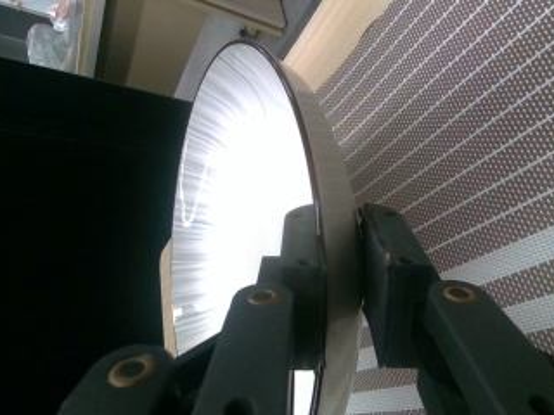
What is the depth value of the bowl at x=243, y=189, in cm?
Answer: The camera is 21.3 centimeters from the bowl at x=243, y=189.
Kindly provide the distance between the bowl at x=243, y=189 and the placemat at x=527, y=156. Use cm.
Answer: My estimate is 13.8 centimeters.
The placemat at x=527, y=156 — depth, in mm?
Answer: About 144 millimeters from the camera.
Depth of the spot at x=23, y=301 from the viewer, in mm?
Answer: The camera is 1230 millimeters from the spot at x=23, y=301.
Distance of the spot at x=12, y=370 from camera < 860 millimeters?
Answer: no
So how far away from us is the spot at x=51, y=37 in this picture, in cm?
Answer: I'd estimate 180.0 centimeters.
